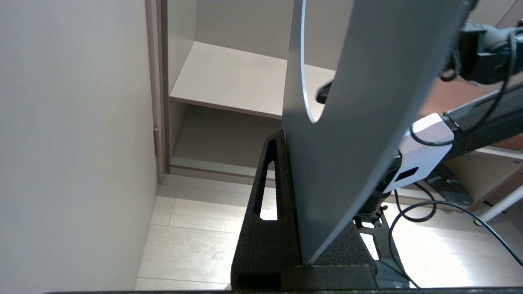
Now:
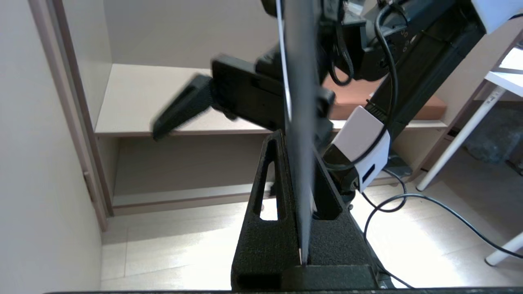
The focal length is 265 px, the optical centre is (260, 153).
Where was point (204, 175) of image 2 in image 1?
[253, 156]
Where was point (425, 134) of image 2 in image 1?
[498, 164]
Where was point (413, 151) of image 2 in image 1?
[479, 180]
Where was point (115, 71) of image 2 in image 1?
[195, 48]
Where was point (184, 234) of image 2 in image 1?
[225, 204]
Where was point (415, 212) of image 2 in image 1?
[465, 246]
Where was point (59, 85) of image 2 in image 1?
[151, 49]
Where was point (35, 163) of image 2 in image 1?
[123, 106]
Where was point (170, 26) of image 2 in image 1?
[250, 13]
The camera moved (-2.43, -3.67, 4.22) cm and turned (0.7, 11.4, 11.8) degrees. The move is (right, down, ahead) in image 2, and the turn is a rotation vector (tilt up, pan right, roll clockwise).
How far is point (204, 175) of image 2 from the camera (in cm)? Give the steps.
Same point in image 1: (253, 156)
Lens distortion: small
With the camera's turn undone = (253, 156) rotated by (-0.7, -11.4, -11.8) degrees = (201, 166)
Shift in y = 166 - 175 = -9 px, too small to triangulate
Depth by eye ≈ 119.5 cm
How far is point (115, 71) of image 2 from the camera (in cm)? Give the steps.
Same point in image 1: (195, 48)
Lens distortion: small
With the camera's turn undone = (195, 48) rotated by (-0.7, -11.4, -11.8) degrees = (114, 66)
Shift in y = 66 - 71 = -5 px, too small to triangulate
Depth by eye ≈ 105.9 cm
